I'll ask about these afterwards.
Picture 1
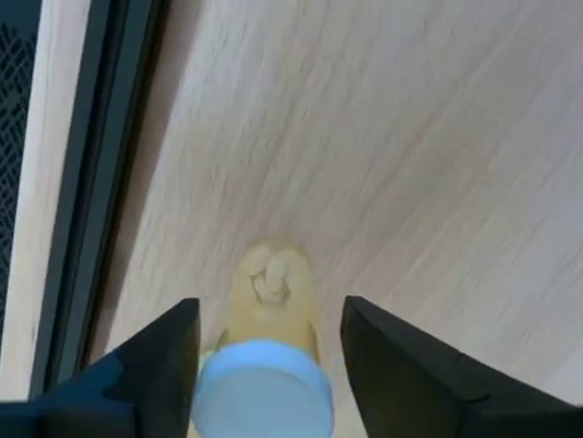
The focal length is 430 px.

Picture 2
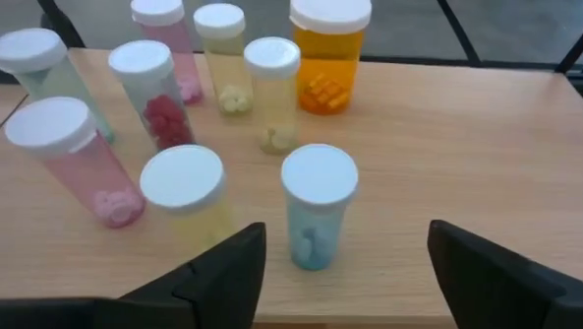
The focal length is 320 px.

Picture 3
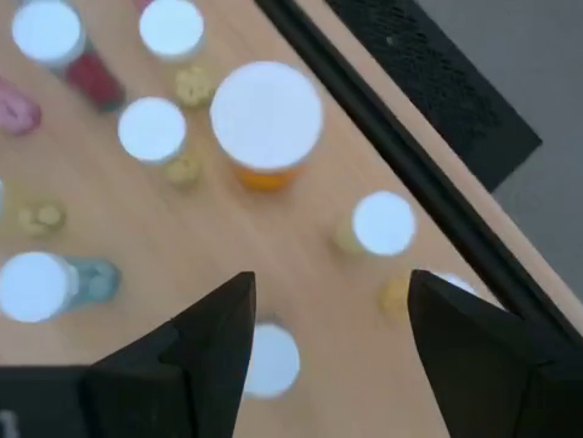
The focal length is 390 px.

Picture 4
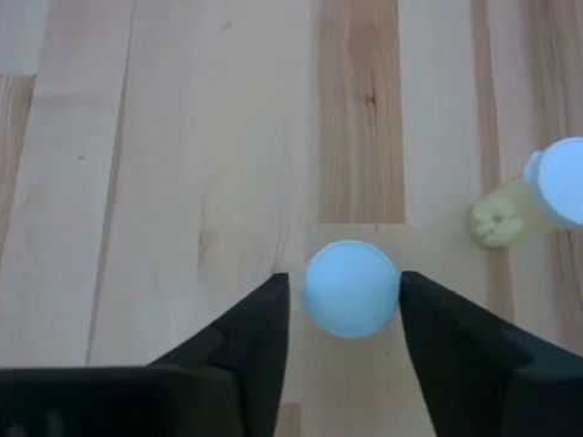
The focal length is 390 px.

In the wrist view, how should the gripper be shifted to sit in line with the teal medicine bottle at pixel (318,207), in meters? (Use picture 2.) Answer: Left 0.010m, up 0.012m
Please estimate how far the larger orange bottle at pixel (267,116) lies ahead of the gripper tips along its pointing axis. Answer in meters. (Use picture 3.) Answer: About 0.067m
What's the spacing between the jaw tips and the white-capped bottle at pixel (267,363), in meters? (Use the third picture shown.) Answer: About 0.059m
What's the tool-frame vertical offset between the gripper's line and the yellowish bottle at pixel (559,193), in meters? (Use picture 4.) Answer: Up 0.025m
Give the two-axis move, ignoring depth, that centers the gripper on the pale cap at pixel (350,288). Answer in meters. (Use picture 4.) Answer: Right 0.001m, up 0.003m
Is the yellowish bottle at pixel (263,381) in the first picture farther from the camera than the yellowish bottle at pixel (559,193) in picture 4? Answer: No
